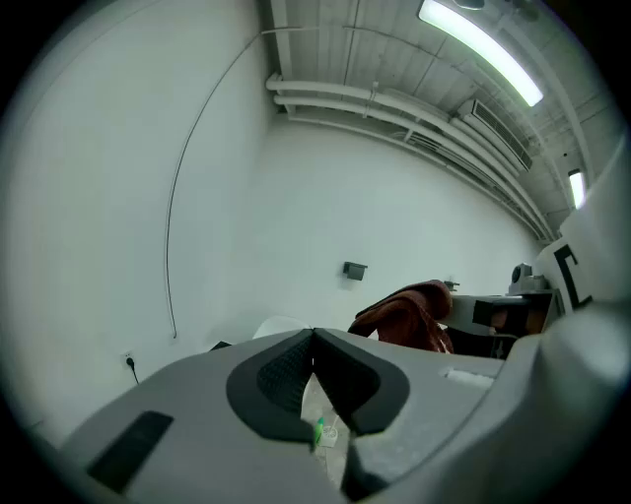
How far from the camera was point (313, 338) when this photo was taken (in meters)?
0.100

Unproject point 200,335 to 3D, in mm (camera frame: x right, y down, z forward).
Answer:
(-904, 656, 921)

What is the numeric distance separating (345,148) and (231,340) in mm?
2239

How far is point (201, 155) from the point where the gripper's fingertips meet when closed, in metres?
1.042

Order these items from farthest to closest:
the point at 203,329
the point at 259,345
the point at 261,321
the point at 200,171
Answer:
the point at 261,321 → the point at 203,329 → the point at 200,171 → the point at 259,345

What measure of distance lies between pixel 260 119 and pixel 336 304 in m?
1.880

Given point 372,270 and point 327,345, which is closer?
point 327,345

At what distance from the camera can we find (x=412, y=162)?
4.350ft

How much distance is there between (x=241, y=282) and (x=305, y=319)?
660 millimetres

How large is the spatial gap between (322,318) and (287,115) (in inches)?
87.25

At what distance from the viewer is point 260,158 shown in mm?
1303

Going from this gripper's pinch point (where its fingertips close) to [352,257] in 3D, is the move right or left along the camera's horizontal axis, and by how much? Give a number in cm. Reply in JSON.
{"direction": "right", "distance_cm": 32.2}

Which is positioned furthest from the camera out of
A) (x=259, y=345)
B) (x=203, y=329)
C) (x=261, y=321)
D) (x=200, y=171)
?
(x=261, y=321)

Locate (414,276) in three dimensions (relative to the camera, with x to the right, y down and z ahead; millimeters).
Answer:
(957, 222, 1257)

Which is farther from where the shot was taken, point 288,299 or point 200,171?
point 288,299

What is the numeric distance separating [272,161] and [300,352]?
1608mm

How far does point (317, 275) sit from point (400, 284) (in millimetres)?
779

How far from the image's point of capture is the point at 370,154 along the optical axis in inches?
52.41

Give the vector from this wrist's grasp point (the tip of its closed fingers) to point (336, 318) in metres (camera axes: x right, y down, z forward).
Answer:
(0.186, 0.522, 1.120)

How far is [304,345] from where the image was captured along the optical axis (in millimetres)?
92

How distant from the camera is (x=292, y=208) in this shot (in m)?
1.283

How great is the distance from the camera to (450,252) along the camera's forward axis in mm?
1273

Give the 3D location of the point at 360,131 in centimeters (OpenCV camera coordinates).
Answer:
(48.6, -129.3, 127.9)

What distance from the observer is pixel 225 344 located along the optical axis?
1.186 meters

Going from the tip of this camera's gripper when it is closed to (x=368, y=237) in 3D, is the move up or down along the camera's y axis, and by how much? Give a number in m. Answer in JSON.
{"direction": "up", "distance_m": 0.190}

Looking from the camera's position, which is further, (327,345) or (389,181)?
(389,181)

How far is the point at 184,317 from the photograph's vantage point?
0.754m
